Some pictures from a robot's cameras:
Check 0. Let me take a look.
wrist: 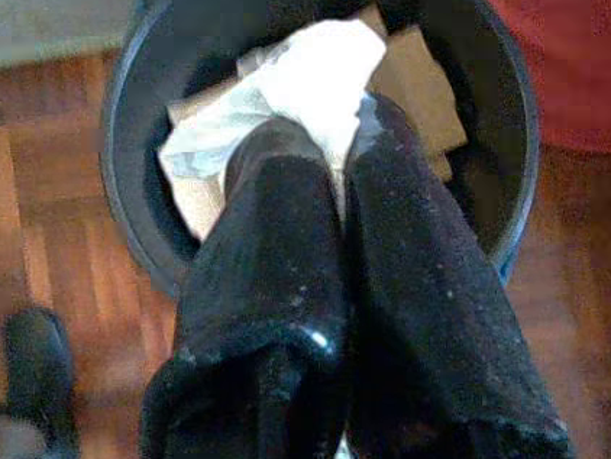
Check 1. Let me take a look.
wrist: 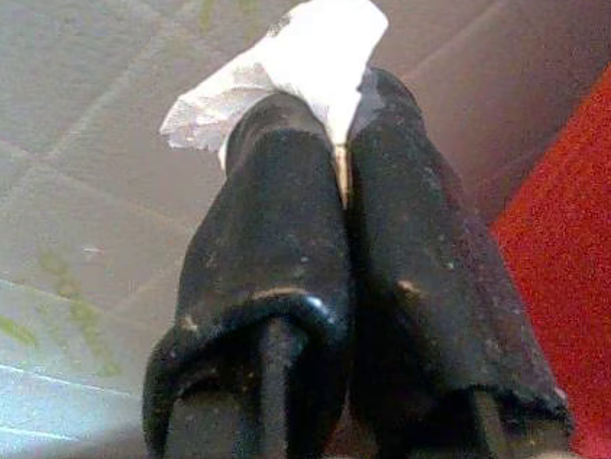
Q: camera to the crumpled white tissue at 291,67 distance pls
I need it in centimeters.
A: 8.6
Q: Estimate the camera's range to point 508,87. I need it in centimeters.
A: 26.7
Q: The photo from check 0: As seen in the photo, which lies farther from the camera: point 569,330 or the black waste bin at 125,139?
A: point 569,330
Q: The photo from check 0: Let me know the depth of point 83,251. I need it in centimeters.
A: 67.6
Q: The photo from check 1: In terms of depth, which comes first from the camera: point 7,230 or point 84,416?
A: point 7,230
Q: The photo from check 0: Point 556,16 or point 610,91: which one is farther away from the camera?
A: point 610,91
